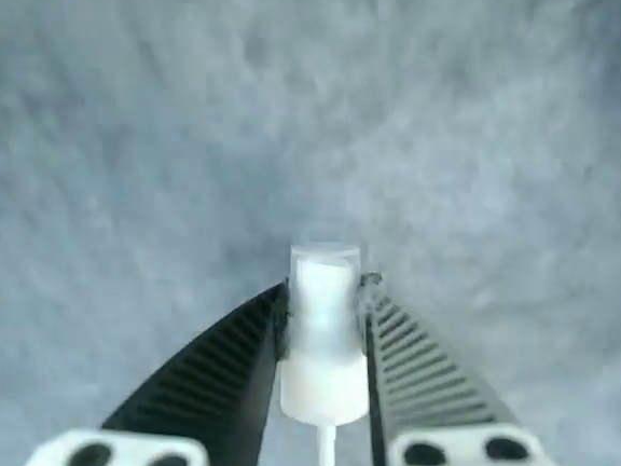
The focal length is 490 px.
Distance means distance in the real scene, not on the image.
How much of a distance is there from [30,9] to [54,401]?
5.00 inches

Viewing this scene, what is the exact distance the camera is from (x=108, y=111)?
0.403ft

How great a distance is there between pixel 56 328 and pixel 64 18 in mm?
93

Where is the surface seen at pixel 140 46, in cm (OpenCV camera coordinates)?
(-4.0, -4.4, 11.6)

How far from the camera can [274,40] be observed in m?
0.114

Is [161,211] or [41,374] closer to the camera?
[161,211]

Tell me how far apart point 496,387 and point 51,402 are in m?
0.151

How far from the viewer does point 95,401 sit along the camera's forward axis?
0.169 meters

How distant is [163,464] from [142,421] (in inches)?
0.44

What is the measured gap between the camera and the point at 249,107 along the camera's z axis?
0.396 ft

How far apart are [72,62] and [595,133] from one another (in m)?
0.129

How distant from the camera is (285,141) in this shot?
4.89 inches

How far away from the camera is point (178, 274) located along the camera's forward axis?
0.144m

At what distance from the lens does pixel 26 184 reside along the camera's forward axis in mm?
133

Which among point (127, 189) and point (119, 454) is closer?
point (119, 454)

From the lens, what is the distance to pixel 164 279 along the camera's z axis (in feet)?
0.476

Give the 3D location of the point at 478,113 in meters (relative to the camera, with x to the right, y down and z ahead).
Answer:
(0.041, -0.029, 0.119)

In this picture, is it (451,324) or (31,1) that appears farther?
(451,324)

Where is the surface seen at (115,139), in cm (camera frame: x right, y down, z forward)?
(-5.0, -2.4, 12.6)

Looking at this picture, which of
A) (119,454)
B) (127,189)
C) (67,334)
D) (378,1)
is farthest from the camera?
(67,334)

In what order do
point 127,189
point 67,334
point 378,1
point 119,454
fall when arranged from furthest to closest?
point 67,334 → point 127,189 → point 378,1 → point 119,454

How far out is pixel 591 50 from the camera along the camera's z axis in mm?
112

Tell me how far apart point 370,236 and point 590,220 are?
58 millimetres
